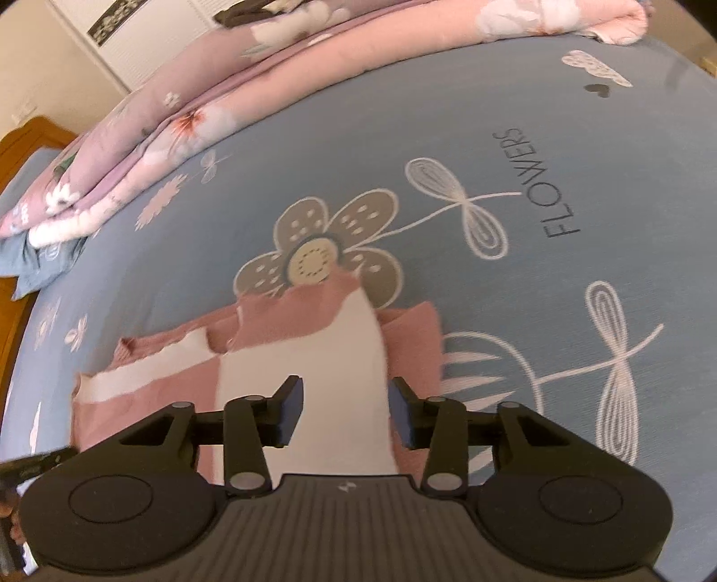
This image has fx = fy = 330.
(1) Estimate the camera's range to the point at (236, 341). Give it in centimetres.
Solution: About 26.9cm
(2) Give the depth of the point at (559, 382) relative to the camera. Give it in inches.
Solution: About 6.5in
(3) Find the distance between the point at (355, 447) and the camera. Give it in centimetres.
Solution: About 18.7cm
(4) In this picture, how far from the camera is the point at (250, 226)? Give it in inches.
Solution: About 14.6in
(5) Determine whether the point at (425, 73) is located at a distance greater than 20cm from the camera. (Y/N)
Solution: Y
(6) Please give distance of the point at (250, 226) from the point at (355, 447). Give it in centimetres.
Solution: About 28.2cm
